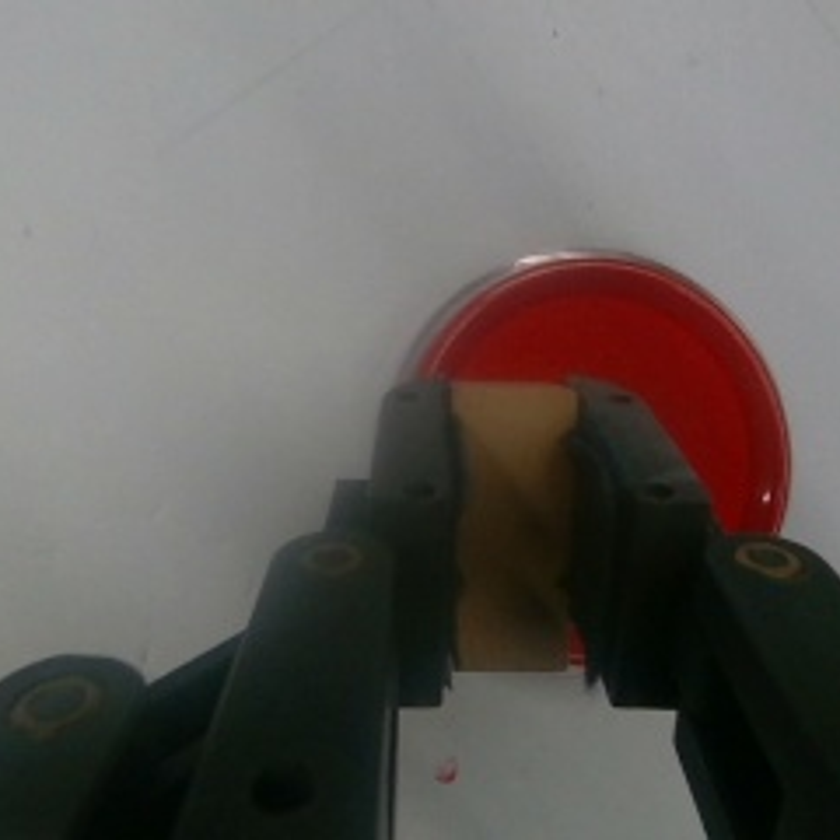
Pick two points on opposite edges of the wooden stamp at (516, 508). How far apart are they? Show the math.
True size: about 4.0 cm
Endpoints: (516, 383), (516, 670)
Size in the image = 670 - 383 = 287 px
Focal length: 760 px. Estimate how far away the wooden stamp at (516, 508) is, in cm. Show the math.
Depth = focal length * true size / size in the image = 760 * 4.0 / 287 = 10.6 cm
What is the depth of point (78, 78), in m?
0.144
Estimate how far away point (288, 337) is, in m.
0.148
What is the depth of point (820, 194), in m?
0.170
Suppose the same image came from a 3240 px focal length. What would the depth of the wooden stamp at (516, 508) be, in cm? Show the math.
Depth = focal length * true size / size in the image = 3240 * 4.0 / 287 = 45.2 cm
